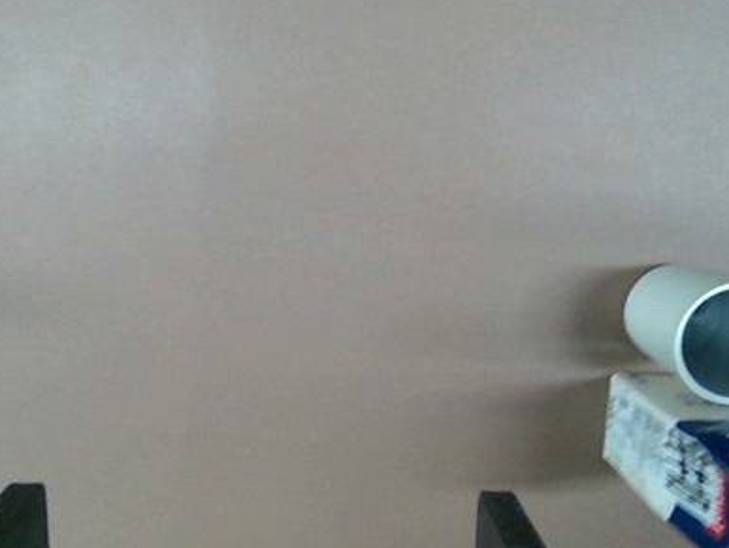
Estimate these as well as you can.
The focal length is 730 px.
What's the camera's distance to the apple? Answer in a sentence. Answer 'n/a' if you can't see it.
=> n/a
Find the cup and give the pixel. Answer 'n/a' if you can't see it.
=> (718, 336)
